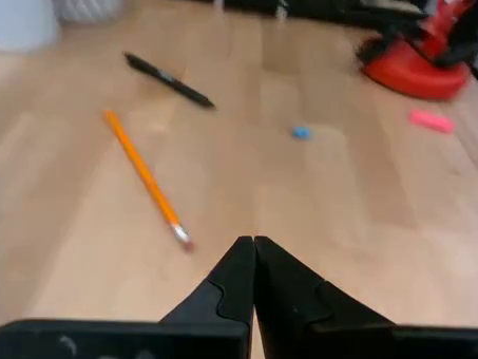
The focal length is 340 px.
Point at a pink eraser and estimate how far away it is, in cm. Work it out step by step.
Pixel: (433, 120)
Edges: (410, 114), (454, 127)
Apparent size = √((454 − 410)² + (127 − 114)²) = 46 px
True size ≈ 5.3 cm
Depth = focal length × true size ÷ apparent size = 340 × 5.3 ÷ 46 = 39.2 cm
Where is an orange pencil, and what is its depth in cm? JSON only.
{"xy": [147, 181], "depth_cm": 29.0}
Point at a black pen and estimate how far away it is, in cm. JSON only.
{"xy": [169, 80], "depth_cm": 39.3}
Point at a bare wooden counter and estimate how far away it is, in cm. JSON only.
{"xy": [366, 211], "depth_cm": 30.2}
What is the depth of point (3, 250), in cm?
23.6
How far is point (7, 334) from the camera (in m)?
0.035
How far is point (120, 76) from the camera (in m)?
0.400
